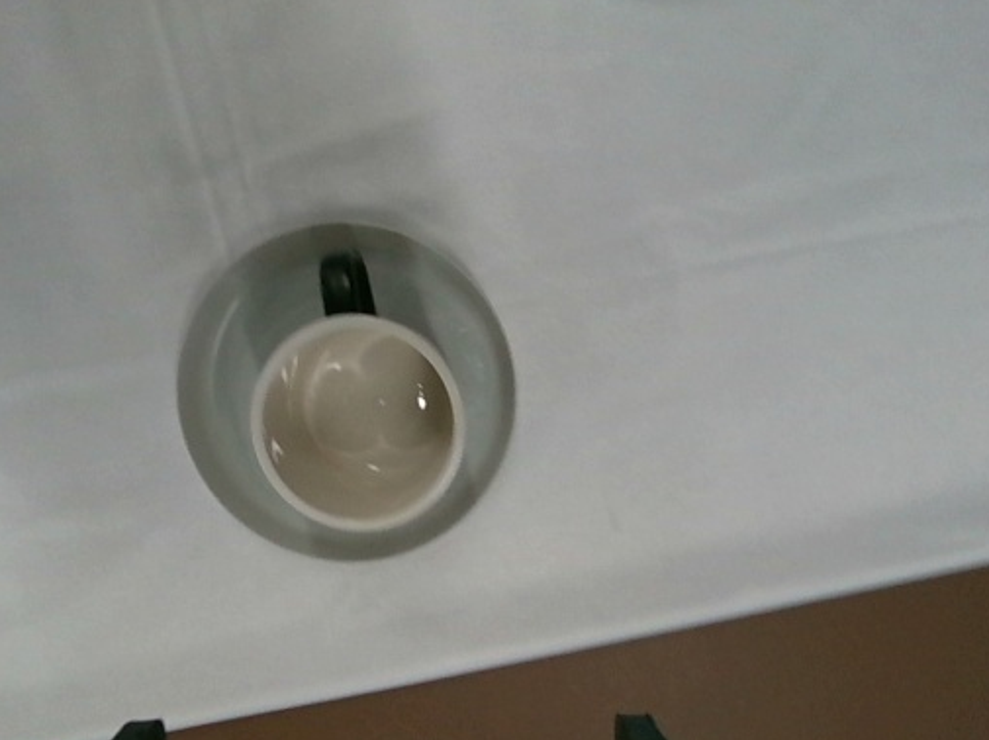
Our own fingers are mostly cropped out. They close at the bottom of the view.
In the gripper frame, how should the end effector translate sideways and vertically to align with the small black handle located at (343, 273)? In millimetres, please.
Left by 32 mm; up by 120 mm.

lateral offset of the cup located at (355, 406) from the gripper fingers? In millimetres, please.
Left by 34 mm.

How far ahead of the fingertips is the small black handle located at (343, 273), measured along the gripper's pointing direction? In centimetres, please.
Roughly 19.7 cm.

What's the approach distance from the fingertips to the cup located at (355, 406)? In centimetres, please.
Roughly 26.4 cm.

